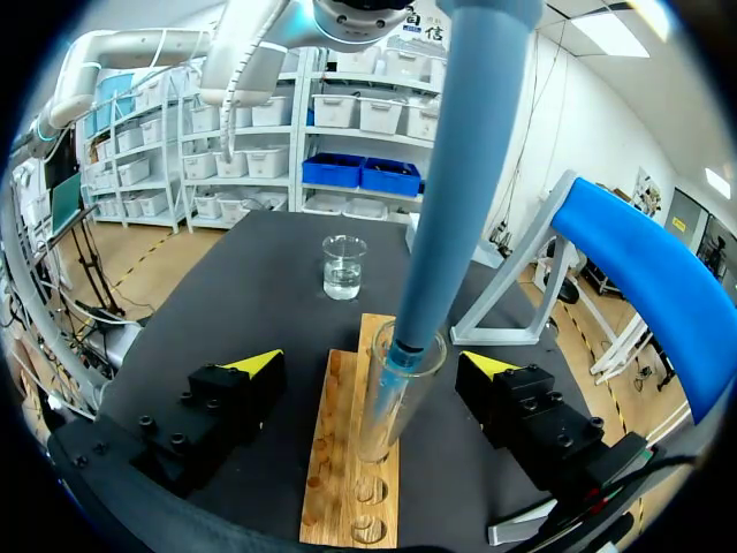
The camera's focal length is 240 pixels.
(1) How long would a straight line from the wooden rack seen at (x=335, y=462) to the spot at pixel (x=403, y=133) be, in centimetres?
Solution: 180.3 cm
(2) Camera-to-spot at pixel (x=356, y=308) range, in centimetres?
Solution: 36.8 cm
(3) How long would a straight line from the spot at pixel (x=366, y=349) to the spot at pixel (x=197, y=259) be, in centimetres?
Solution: 199.2 cm
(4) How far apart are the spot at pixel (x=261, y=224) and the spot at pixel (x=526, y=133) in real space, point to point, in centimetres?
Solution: 251.2 cm
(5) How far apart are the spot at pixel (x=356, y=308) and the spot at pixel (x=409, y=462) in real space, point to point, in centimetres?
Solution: 23.6 cm
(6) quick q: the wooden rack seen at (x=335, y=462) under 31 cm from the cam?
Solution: yes
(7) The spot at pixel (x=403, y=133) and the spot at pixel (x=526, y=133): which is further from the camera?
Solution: the spot at pixel (x=526, y=133)
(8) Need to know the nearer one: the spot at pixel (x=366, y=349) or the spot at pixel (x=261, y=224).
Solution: the spot at pixel (x=366, y=349)
